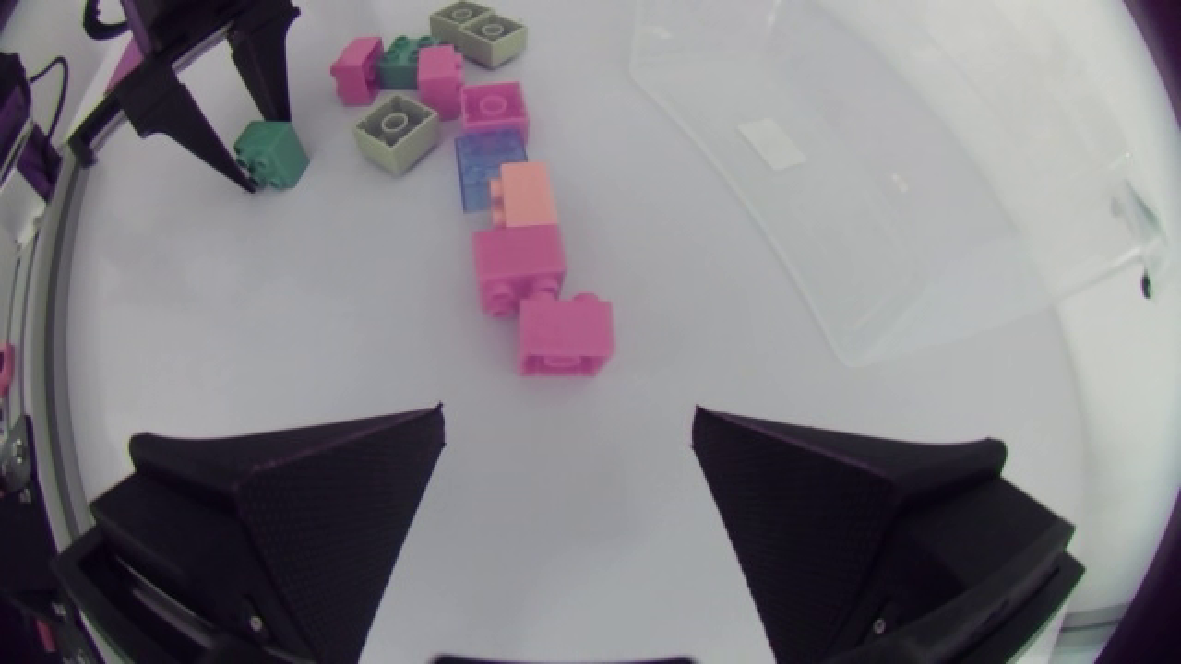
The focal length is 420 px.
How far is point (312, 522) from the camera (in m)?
0.048
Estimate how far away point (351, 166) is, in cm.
18.6
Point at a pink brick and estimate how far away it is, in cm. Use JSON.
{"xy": [519, 251], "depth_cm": 14.6}
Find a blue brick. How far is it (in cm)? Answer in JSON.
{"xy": [493, 148], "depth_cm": 17.7}
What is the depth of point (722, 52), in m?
0.277
